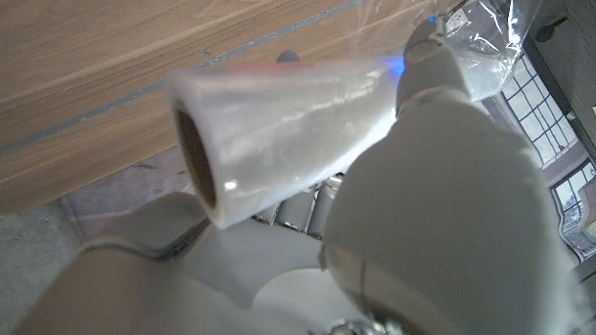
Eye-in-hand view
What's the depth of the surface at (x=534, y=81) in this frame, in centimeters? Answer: 79.6 cm
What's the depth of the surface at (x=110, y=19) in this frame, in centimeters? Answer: 29.7 cm
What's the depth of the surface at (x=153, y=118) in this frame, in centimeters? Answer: 51.0 cm
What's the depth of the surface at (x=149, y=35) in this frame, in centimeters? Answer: 34.0 cm
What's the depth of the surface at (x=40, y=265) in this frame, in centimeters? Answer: 58.8 cm
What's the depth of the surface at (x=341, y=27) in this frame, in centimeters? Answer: 54.2 cm
